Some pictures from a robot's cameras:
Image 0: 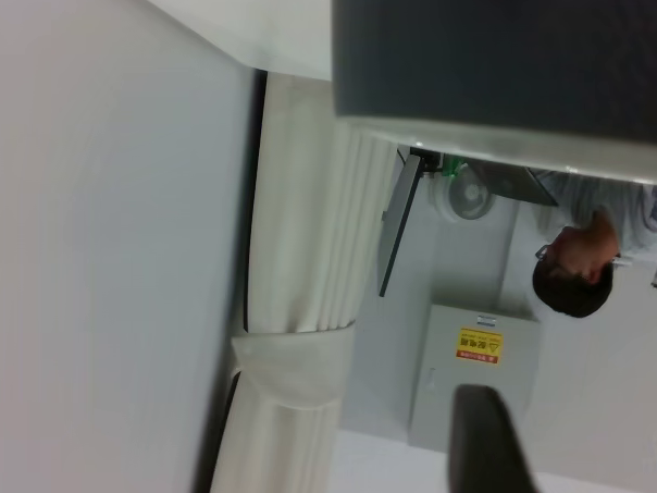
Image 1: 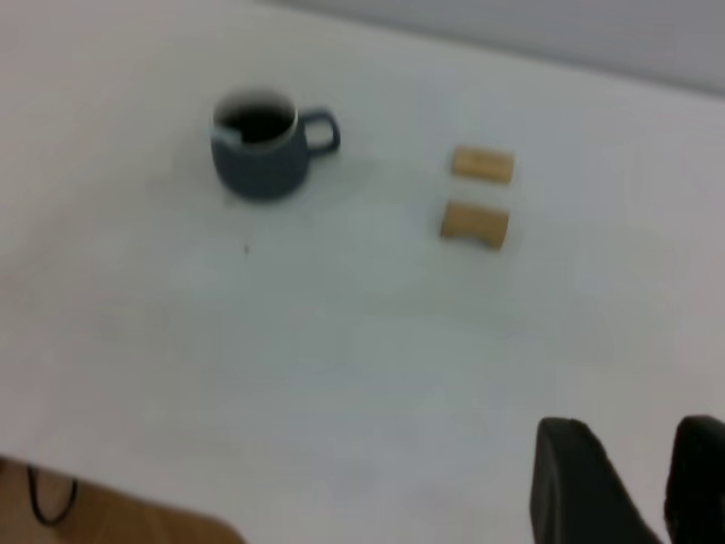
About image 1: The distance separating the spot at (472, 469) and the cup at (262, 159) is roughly 32 centimeters.
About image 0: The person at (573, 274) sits 233 centimeters from the camera.
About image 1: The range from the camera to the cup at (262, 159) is 62 centimeters.
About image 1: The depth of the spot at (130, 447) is 57 centimeters.
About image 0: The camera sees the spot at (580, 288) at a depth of 236 centimeters.
